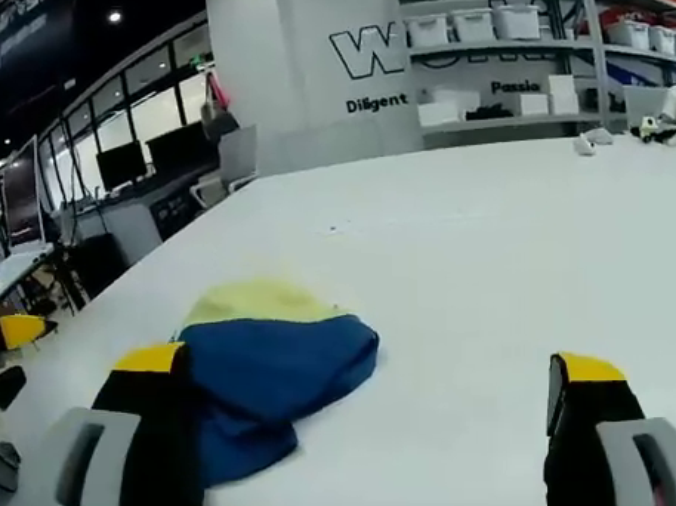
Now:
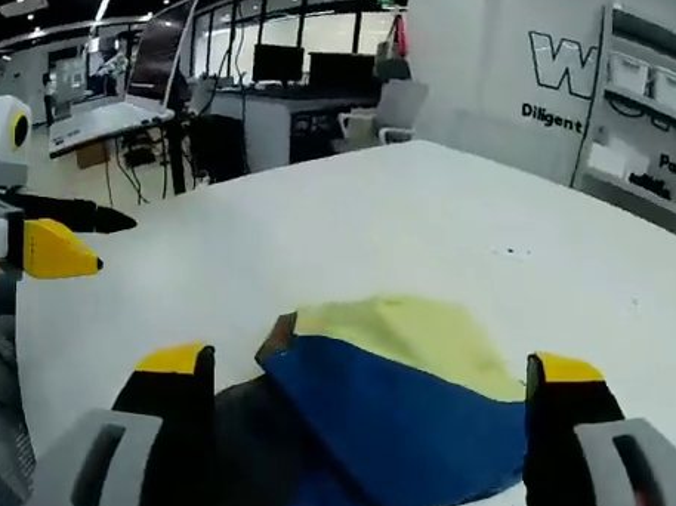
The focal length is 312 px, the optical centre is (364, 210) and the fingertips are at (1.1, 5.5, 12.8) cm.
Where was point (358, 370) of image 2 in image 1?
[199, 336]
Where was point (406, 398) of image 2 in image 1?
[232, 340]
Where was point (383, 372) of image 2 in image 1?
[214, 330]
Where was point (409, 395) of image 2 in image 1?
[234, 338]
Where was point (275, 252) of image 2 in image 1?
[159, 304]
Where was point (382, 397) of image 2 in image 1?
[215, 345]
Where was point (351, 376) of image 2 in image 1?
[196, 341]
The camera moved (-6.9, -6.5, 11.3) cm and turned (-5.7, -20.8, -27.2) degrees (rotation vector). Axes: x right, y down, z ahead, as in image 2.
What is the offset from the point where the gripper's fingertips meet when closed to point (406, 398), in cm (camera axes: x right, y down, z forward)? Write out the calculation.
In image 1: (232, 340)
Lens distortion: too large to triangulate
Depth ≈ 15.3 cm
Right of the camera ≈ 2.4 cm
Down from the camera ≈ 10.7 cm
Offset = (right, down, depth) - fingertips = (2.4, 10.7, 15.3) - (1.1, 5.5, 12.8) = (1.3, 5.2, 2.5) cm
Between the fingers? no
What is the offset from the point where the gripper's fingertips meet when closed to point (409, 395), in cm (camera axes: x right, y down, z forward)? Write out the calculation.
In image 1: (234, 338)
Lens distortion: too large to triangulate
Depth ≈ 15.4 cm
Right of the camera ≈ 2.6 cm
Down from the camera ≈ 10.5 cm
Offset = (right, down, depth) - fingertips = (2.6, 10.5, 15.4) - (1.1, 5.5, 12.8) = (1.5, 5.0, 2.6) cm
Between the fingers? no
